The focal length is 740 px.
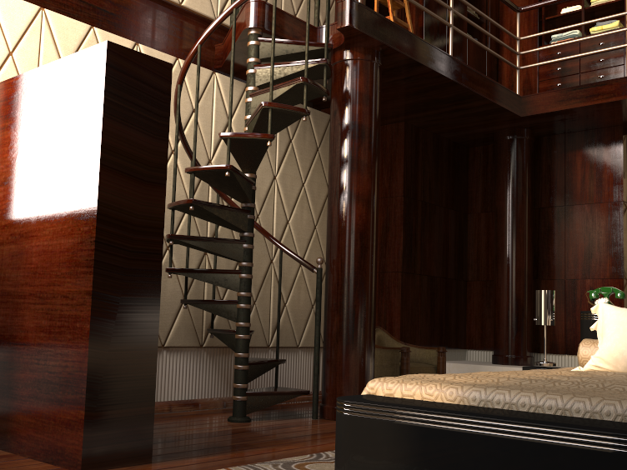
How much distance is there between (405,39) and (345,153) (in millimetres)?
831

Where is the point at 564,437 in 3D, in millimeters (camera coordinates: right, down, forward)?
(566, 457, 1676)

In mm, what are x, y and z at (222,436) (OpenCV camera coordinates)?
(-433, 955, 3472)

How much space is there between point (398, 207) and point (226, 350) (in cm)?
198

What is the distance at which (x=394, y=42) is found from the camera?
4.49 meters

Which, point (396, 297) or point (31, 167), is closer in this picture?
point (31, 167)

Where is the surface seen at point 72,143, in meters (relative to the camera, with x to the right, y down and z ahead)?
(-0.92, -0.35, 2.79)

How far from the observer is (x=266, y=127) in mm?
4012

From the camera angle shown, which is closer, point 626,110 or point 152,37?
point 152,37

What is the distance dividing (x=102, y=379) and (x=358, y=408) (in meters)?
1.04

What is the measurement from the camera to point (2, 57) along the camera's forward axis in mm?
3666

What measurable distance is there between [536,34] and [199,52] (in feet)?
10.1

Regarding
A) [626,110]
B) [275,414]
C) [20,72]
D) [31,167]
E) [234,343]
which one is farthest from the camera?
[626,110]

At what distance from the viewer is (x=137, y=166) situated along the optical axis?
9.11 feet

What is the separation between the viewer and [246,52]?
460 cm

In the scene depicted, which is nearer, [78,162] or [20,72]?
[78,162]

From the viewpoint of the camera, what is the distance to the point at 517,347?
5.91 metres

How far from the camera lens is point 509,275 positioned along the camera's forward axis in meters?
5.99

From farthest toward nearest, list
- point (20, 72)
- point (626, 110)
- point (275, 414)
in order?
point (626, 110), point (275, 414), point (20, 72)

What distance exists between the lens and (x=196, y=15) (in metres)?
4.72

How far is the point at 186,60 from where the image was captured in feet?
13.0

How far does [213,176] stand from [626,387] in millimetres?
2364

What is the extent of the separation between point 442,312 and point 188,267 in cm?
262
